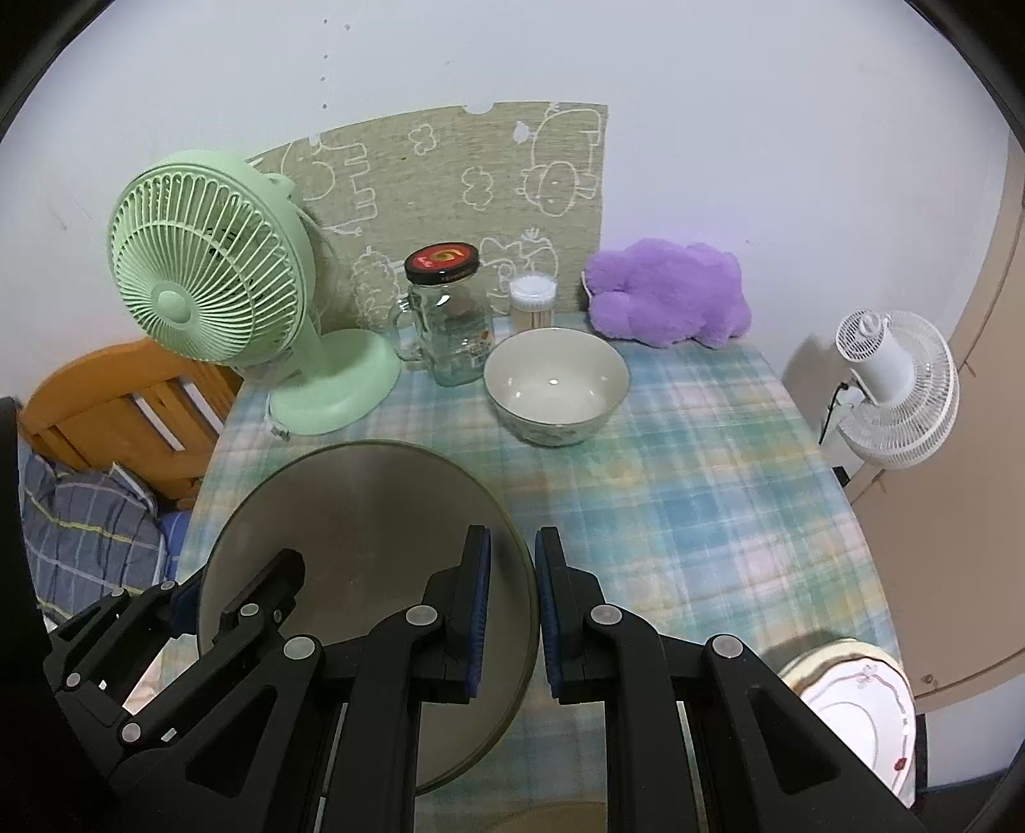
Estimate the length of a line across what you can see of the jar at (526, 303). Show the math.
Real size: about 4.9 cm
Edge pixels: (509, 304), (554, 302)
Size in the image = sqrt((554 - 509)^2 + (304 - 302)^2) = 45 px
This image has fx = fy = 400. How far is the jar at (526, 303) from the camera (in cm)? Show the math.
Depth = focal length * real size / size in the image = 400 * 4.9 / 45 = 43.6 cm
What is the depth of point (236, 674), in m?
0.073
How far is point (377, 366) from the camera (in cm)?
43.0
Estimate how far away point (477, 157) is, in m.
0.349
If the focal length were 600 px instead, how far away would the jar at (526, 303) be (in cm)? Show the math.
Depth = focal length * real size / size in the image = 600 * 4.9 / 45 = 65.3 cm
